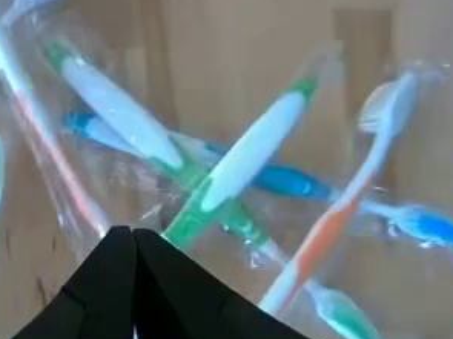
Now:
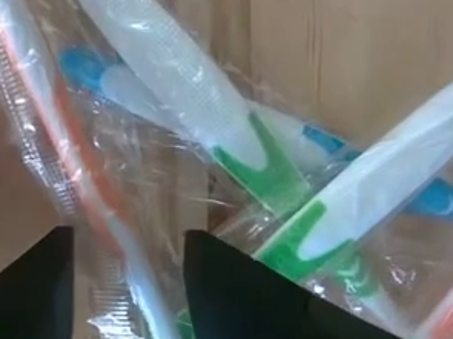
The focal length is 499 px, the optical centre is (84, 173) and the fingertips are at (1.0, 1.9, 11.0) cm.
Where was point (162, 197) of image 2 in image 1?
[128, 192]
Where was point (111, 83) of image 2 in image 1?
[93, 128]
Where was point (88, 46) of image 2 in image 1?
[79, 108]
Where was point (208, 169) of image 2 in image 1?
[156, 175]
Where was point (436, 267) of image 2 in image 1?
[303, 226]
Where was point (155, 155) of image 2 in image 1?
[123, 168]
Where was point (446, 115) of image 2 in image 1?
[269, 120]
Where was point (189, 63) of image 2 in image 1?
[131, 110]
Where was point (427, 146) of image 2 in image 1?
[265, 139]
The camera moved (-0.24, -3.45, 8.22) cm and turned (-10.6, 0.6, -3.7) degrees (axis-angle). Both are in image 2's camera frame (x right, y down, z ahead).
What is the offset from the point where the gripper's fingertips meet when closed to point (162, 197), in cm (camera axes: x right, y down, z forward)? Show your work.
Same point in image 1: (128, 192)
Lens distortion: small
Without the rotation = (128, 192) rotated by (10.6, -0.6, 3.7) degrees = (125, 102)
Disparity in y = 102 - 197 = -95 px
Pixels from centre = 102 - 173 = -71 px
Depth = (focal length * move down - pixels from centre * move ahead) / disparity = (499 * (-3.45) - (-71) * 8.22) / (-95) = (-1721.55 - (-583.62)) / (-95) = -1137.93 / (-95) = 12.0 cm
Right of the camera = (x - centre x) * depth / focal length = (162 - 84) * 12.0 / 499 = 1.9 cm
Down from the camera = (y - centre y) * depth / focal length = (197 - 173) * 12.0 / 499 = 0.6 cm
Offset = (right, down, depth) - fingertips = (1.9, 0.6, 12.0) - (1.0, 1.9, 11.0) = (0.9, -1.3, 1.0) cm
Between the fingers? maybe
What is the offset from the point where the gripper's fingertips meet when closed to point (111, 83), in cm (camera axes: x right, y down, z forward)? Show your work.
Same point in image 1: (93, 128)
Lens distortion: small
Without the rotation = (93, 128) rotated by (10.6, -0.6, 3.7) degrees = (94, 33)
Disparity in y = 33 - 83 = -50 px
Pixels from centre = 33 - 173 = -140 px
Depth = (focal length * move down - pixels from centre * move ahead) / disparity = (499 * (-3.45) - (-140) * 8.22) / (-50) = (-1721.55 - (-1150.8)) / (-50) = -570.75 / (-50) = 11.4 cm
Right of the camera = (x - centre x) * depth / focal length = (111 - 84) * 11.4 / 499 = 0.6 cm
Down from the camera = (y - centre y) * depth / focal length = (83 - 173) * 11.4 / 499 = -2.1 cm
Offset = (right, down, depth) - fingertips = (0.6, -2.1, 11.4) - (1.0, 1.9, 11.0) = (-0.4, -4.0, 0.4) cm
Between the fingers? no
